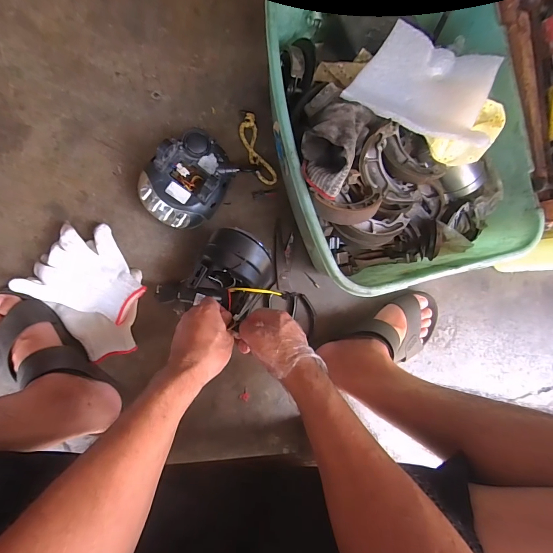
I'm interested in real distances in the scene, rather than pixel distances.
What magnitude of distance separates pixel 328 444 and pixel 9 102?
660 mm

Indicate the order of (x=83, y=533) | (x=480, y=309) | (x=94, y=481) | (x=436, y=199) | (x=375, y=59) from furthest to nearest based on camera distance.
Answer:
(x=480, y=309) > (x=436, y=199) > (x=375, y=59) > (x=94, y=481) > (x=83, y=533)

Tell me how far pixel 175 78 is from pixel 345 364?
1.776 ft

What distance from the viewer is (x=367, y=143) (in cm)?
43.3

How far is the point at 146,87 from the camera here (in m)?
0.55

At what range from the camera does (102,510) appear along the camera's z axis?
0.23 m

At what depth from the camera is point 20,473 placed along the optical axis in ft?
0.81

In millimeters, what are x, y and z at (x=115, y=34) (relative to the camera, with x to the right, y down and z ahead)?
(-264, -396, 540)

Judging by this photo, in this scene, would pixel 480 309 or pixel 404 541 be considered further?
pixel 480 309

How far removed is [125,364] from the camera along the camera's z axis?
0.53 m

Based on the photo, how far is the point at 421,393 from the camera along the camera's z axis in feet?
1.29

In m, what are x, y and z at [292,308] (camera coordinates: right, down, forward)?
(0.028, 0.056, 0.571)

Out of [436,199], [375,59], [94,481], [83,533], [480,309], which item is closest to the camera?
[83,533]

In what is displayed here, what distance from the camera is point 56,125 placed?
52.2 cm

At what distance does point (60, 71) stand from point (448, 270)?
2.203 ft

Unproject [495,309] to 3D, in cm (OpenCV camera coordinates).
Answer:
(44.1, 6.6, 66.5)

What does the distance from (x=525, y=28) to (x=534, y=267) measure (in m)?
0.38

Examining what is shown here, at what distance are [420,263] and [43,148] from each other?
0.62m

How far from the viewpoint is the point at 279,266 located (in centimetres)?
56.9

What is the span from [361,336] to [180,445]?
33.9cm

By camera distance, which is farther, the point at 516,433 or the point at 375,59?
the point at 375,59

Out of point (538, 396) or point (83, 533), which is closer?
point (83, 533)

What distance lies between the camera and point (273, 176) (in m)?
0.56
